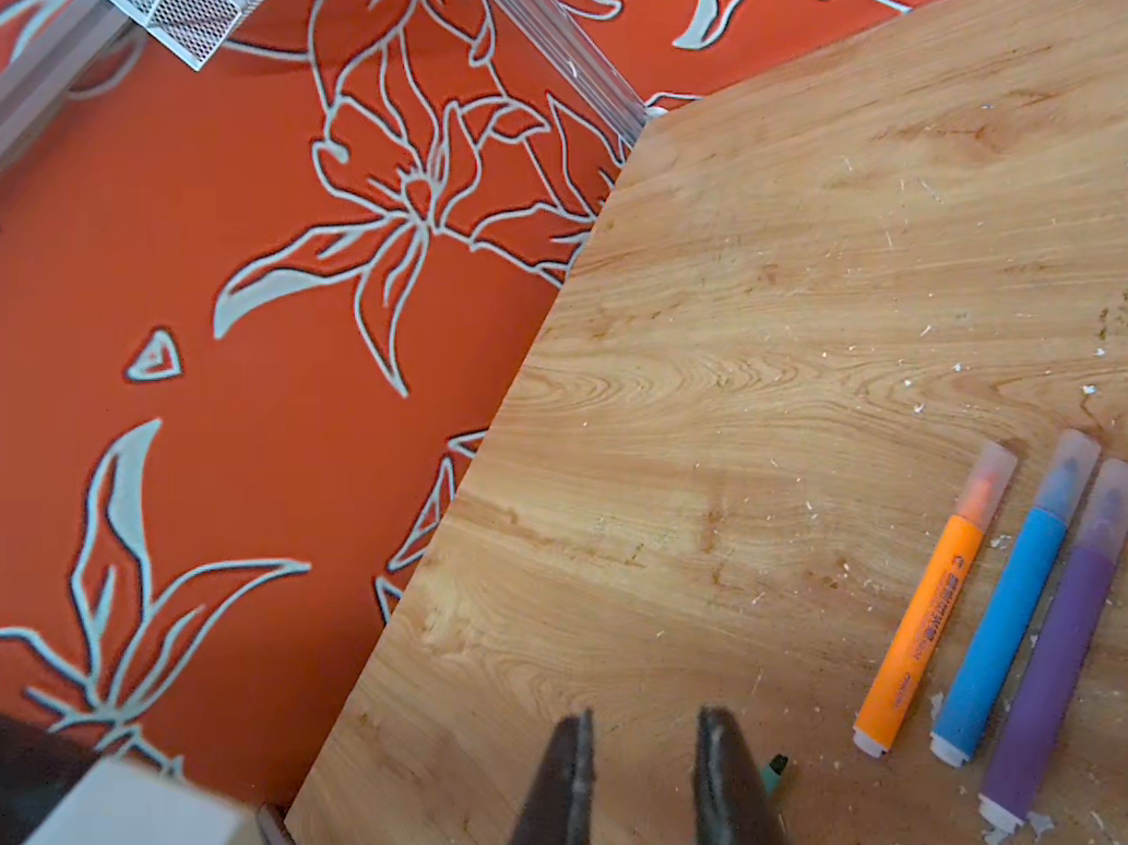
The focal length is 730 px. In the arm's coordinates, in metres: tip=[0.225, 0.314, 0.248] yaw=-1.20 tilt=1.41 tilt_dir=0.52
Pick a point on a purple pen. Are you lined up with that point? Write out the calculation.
Purple pen: at (1016, 773)
Spot straight below the gripper: (638, 750)
Gap right in the image ~ -0.023 m, after correcting for the viewing angle (in raw pixels, the point is right of the landing spot)
Gap up in the image ~ 0.064 m, after correcting for the viewing angle (in raw pixels, the point is below the landing spot)
Image right, in the arm's axes = (cos(yaw), sin(yaw)) = (cos(-1.20), sin(-1.20)) = (0.362, -0.932)
Image up, in the arm's axes = (-sin(yaw), cos(yaw)) = (0.932, 0.362)
Move = gap right * image right + gap up * image up = -0.023 * (0.362, -0.932) + 0.064 * (0.932, 0.362) = (0.051, 0.045) m
Goal = tip + move = (0.225, 0.314) + (0.051, 0.045) = (0.276, 0.359) m
Length of the move = sqrt(0.051**2 + 0.045**2) = 0.068 m
Lined up (within 0.02 m)? 0.068 >= 0.02, so no
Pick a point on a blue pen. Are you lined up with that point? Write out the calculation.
Blue pen: at (965, 714)
Spot straight below the gripper: (638, 750)
Gap right in the image ~ -0.033 m, after correcting for the viewing angle (in raw pixels, the point is right of the landing spot)
Gap up in the image ~ 0.086 m
Image right, in the arm's axes = (cos(yaw), sin(yaw)) = (cos(-1.20), sin(-1.20)) = (0.362, -0.932)
Image up, in the arm's axes = (-sin(yaw), cos(yaw)) = (0.932, 0.362)
Move = gap right * image right + gap up * image up = -0.033 * (0.362, -0.932) + 0.086 * (0.932, 0.362) = (0.068, 0.062) m
Goal = tip + move = (0.225, 0.314) + (0.068, 0.062) = (0.293, 0.376) m
Length of the move = sqrt(0.068**2 + 0.062**2) = 0.092 m
Lined up (within 0.02 m)? 0.092 >= 0.02, so no
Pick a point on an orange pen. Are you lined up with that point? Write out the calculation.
Orange pen: at (885, 710)
Spot straight below the gripper: (638, 750)
Gap right in the image ~ -0.064 m, after correcting for the viewing angle (in raw pixels, the point is right of the landing spot)
Gap up in the image ~ 0.097 m
Image right, in the arm's axes = (cos(yaw), sin(yaw)) = (cos(-1.20), sin(-1.20)) = (0.362, -0.932)
Image up, in the arm's axes = (-sin(yaw), cos(yaw)) = (0.932, 0.362)
Move = gap right * image right + gap up * image up = -0.064 * (0.362, -0.932) + 0.097 * (0.932, 0.362) = (0.067, 0.095) m
Goal = tip + move = (0.225, 0.314) + (0.067, 0.095) = (0.292, 0.409) m
Length of the move = sqrt(0.067**2 + 0.095**2) = 0.116 m
Lined up (within 0.02 m)? 0.116 >= 0.02, so no
